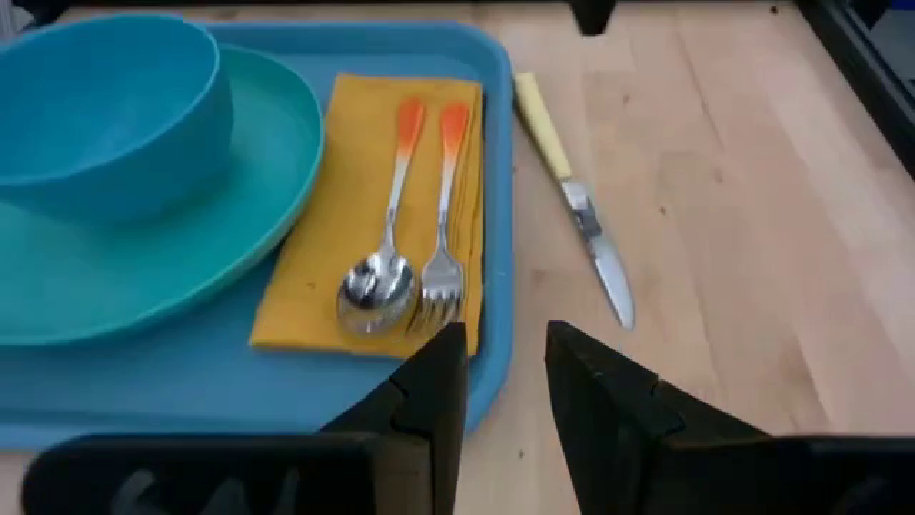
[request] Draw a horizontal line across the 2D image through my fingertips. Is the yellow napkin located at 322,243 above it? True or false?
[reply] true
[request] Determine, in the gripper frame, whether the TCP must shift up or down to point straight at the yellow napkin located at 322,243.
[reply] down
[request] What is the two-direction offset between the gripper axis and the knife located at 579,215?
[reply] 66 mm right / 21 mm down
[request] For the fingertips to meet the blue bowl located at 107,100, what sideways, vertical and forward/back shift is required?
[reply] 248 mm left / 49 mm up / 228 mm forward
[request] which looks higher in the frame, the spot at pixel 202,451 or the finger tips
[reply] the finger tips
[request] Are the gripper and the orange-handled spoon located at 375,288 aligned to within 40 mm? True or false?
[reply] false
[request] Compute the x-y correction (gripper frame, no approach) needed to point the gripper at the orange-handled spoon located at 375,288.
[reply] 55 mm left / 43 mm down
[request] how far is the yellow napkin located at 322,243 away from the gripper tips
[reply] 197 mm
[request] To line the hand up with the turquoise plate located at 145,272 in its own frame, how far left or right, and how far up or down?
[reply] 201 mm left / 48 mm down
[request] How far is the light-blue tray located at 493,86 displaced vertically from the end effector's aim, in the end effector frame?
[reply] 57 mm up
